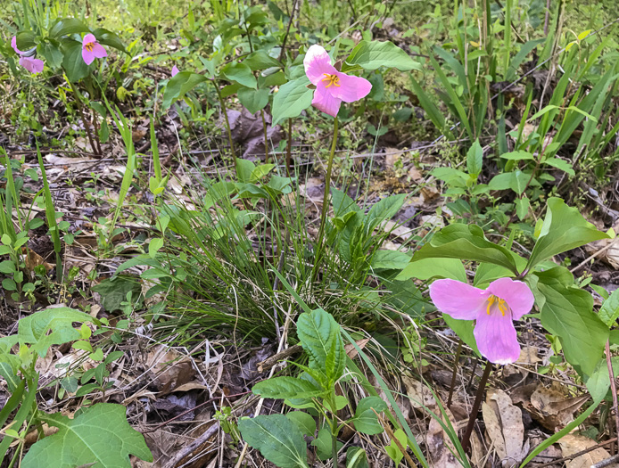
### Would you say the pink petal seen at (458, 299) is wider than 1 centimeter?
yes

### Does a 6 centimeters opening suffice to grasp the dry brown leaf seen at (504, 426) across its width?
yes

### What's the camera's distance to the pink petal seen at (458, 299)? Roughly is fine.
43 centimeters

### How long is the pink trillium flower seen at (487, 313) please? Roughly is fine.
8 centimeters

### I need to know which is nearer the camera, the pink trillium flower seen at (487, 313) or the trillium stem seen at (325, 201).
the pink trillium flower

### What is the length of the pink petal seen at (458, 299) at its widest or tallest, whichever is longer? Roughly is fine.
4 centimeters

